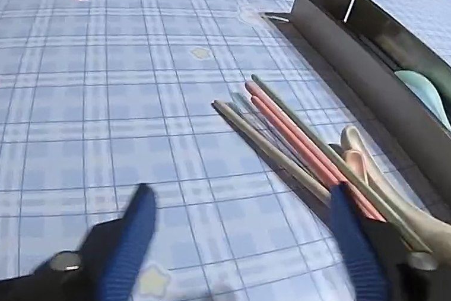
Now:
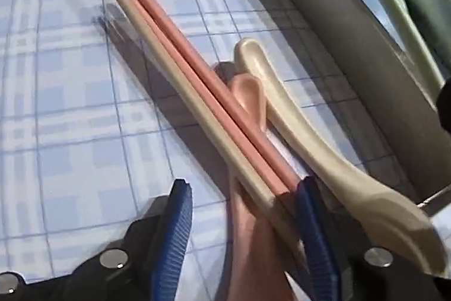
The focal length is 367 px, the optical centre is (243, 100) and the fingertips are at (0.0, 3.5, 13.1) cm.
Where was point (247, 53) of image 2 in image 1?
[350, 136]
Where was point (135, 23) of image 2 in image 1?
[266, 116]
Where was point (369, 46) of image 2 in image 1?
[422, 128]
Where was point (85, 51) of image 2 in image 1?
[232, 135]
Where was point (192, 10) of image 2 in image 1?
[298, 108]
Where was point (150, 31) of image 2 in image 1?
[280, 122]
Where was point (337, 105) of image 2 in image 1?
[404, 170]
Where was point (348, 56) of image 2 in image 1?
[407, 136]
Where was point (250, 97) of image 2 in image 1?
[357, 165]
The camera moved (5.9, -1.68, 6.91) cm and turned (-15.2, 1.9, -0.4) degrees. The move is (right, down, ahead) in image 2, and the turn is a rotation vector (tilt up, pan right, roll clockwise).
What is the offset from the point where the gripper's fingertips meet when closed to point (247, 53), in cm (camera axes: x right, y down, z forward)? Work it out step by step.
Same point in image 1: (350, 136)
Lens distortion: small
Without the rotation = (350, 136) rotated by (15.2, -1.9, 0.4) degrees = (338, 39)
Disparity in x = 338 - 247 = 91 px
Pixels from centre = 338 - 243 = 95 px
Depth = (focal length · move right - pixels from centre · move ahead) / disparity = (367 · 5.9 - 95 · 6.91) / 91 = (2165.3 - 656.45) / 91 = 1508.85 / 91 = 16.6 cm
Right of the camera = (x - centre x) · depth / focal length = (247 - 243) · 16.6 / 367 = 0.2 cm
Down from the camera = (y - centre y) · depth / focal length = (53 - 100) · 16.6 / 367 = -2.1 cm
From the fingertips = (right, down, depth) - fingertips = (0.2, -2.1, 16.6) - (0.0, 3.5, 13.1) = (0.2, -5.6, 3.5) cm
Between the fingers? no
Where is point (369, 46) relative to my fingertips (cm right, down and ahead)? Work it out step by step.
Same point in image 1: (422, 128)
Lens distortion: too large to triangulate
Estimated depth ≈ 16.7 cm
Right of the camera ≈ 6.0 cm
Down from the camera ≈ -2.6 cm
From the fingertips = (right, down, depth) - fingertips = (6.0, -2.6, 16.7) - (0.0, 3.5, 13.1) = (6.0, -6.1, 3.6) cm
Between the fingers? no
